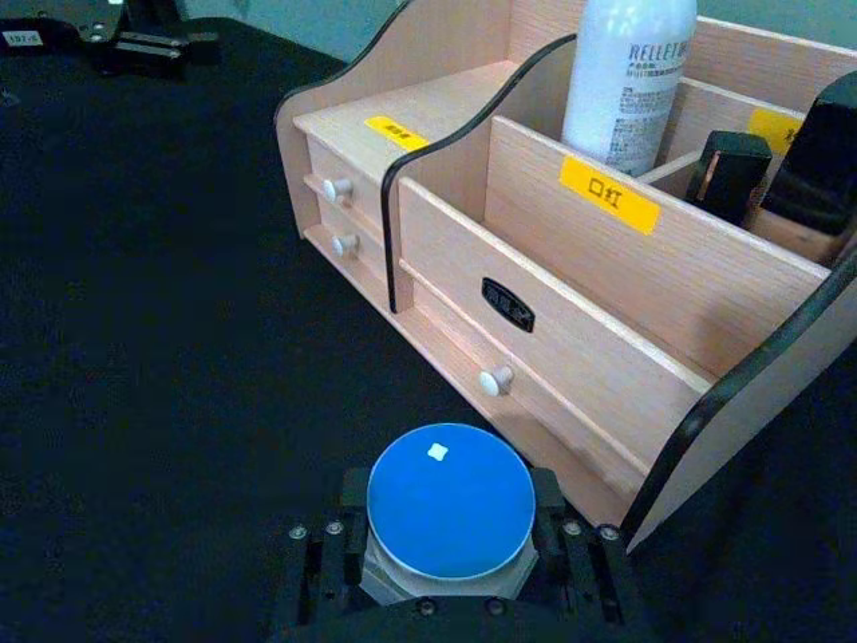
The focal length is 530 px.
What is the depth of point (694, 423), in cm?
14.3
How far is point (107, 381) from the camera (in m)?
0.279
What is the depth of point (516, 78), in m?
0.256
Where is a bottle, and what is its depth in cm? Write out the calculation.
Pixel: (632, 40)
Edge pixels: (574, 62), (675, 91)
Apparent size = √((675 - 574)² + (91 - 62)²) = 105 px
Actual size ≈ 4.3 cm
Distance = focal length × actual size / apparent size = 530 × 4.3 / 105 = 21.7 cm
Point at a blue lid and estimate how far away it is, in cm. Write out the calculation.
Pixel: (450, 508)
Edge pixels: (368, 501), (534, 501)
Apparent size = 534 - 368 = 166 px
Actual size ≈ 4.6 cm
Distance = focal length × actual size / apparent size = 530 × 4.6 / 166 = 14.7 cm
